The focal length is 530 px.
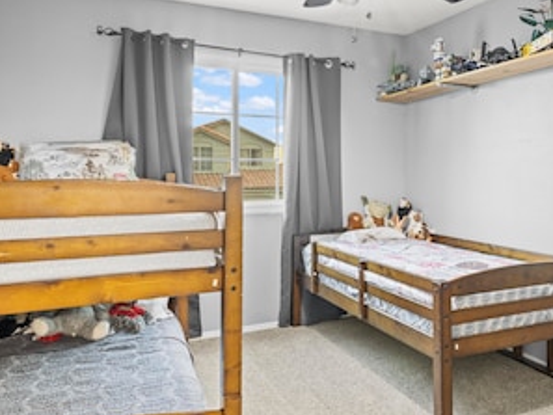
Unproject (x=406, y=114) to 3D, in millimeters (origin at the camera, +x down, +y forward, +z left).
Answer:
(-827, 4535, -1167)

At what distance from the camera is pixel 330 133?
4.32m

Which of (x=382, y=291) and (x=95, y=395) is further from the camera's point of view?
(x=382, y=291)

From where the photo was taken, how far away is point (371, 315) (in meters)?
3.11

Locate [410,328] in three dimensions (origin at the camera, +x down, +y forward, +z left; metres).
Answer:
(0.62, 2.70, -0.70)

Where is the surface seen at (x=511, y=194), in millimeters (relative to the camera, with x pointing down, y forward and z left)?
(-83, 3304, -1564)

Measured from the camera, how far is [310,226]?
4.30 meters

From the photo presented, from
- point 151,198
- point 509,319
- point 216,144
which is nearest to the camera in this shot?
point 151,198

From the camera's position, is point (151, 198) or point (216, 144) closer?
point (151, 198)

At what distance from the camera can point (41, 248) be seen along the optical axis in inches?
66.9

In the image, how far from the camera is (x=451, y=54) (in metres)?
3.78

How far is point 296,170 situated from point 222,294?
242 centimetres

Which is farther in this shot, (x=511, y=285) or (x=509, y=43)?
(x=509, y=43)

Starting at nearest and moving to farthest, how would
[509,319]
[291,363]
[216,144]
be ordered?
[509,319]
[291,363]
[216,144]

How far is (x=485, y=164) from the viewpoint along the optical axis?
140 inches

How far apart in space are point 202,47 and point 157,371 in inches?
100

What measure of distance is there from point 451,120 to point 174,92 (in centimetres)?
206

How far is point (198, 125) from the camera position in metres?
4.18

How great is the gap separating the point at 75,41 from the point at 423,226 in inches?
109

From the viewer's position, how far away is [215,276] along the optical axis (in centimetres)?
190

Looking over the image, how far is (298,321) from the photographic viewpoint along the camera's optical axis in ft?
14.1

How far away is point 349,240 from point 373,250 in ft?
1.28

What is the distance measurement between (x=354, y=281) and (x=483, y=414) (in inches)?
42.8
